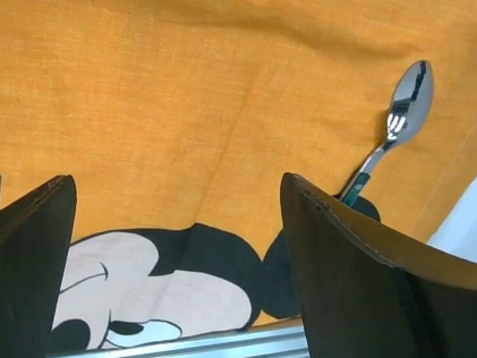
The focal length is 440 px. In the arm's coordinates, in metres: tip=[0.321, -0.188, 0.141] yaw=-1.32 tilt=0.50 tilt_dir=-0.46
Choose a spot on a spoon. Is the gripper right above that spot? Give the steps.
Spoon: pixel (410, 104)
Spot straight below the gripper: (106, 65)
Error right in the picture ≈ 0.232 m
Error up in the picture ≈ -0.061 m
Picture right, in the arm's axes = (cos(yaw), sin(yaw)) = (cos(-1.32), sin(-1.32)) = (0.248, -0.969)
Picture up, in the arm's axes = (-sin(yaw), cos(yaw)) = (0.969, 0.248)
Move = error right * picture right + error up * picture up = 0.232 * (0.248, -0.969) + (-0.061) * (0.969, 0.248) = (-0.002, -0.240) m
Goal = tip + move = (0.321, -0.188) + (-0.002, -0.240) = (0.319, -0.428) m
Distance to move = sqrt((-0.002)^2 + (-0.240)^2) = 0.240 m
Lined up (within 0.02 m)? 0.240 >= 0.02, so no
